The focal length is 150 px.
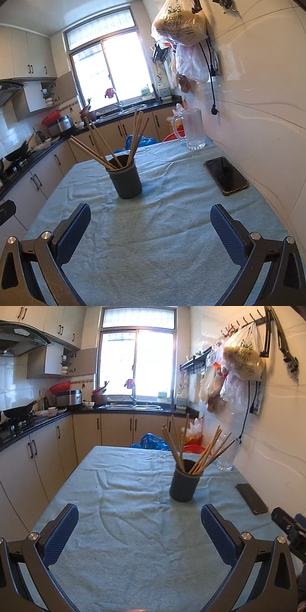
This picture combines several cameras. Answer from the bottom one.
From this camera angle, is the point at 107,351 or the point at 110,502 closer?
the point at 110,502

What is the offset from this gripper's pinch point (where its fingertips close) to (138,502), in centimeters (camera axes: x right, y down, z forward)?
(-2.5, 8.0, 25.0)

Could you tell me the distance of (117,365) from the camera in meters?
1.77

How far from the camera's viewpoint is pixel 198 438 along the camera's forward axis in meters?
1.37

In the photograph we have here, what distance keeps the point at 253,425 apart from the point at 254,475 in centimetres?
26.9

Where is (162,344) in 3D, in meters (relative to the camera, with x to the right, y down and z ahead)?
(0.178, -1.688, 1.641)

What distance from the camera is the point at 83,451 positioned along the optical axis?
1.64 m

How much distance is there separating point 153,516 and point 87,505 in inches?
6.83

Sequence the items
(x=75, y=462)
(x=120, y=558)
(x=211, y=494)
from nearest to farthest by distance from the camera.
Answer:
(x=120, y=558)
(x=211, y=494)
(x=75, y=462)

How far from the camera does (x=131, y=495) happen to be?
1.313ft

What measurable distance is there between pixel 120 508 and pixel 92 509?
0.07 m

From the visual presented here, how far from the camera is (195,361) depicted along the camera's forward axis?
1.20 metres

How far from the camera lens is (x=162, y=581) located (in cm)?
19.2

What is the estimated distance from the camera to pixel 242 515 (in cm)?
35.7

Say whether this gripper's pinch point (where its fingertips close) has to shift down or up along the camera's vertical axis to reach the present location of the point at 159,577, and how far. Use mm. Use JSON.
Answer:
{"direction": "down", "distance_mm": 176}

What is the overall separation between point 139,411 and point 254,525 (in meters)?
1.42

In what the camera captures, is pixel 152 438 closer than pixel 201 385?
Yes

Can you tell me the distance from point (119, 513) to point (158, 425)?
4.339ft

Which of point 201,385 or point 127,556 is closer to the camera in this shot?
point 127,556

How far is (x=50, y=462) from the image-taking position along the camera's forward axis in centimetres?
107.4

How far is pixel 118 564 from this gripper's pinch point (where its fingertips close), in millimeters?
188

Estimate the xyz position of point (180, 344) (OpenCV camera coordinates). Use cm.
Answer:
(43.9, -164.2, 156.7)

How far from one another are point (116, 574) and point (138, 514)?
166mm

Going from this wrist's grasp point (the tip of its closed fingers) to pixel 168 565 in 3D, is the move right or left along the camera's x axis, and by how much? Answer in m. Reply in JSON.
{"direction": "right", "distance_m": 0.047}

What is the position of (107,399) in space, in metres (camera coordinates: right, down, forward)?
(-0.639, -0.867, 1.911)

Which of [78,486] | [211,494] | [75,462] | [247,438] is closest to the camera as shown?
[78,486]

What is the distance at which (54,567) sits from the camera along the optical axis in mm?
165
